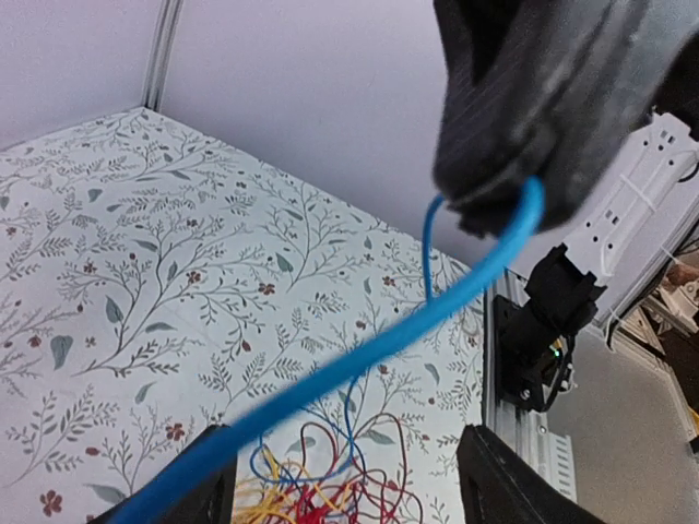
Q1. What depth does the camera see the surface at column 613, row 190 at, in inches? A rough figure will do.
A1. Around 12 in.

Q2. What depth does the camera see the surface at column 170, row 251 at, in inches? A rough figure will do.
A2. Around 14 in.

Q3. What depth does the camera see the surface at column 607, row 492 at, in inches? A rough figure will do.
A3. Around 12 in.

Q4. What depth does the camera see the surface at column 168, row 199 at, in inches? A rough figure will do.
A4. Around 17 in.

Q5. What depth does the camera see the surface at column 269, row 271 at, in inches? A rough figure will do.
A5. Around 16 in.

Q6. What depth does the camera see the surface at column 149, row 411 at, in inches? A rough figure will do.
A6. Around 9 in.

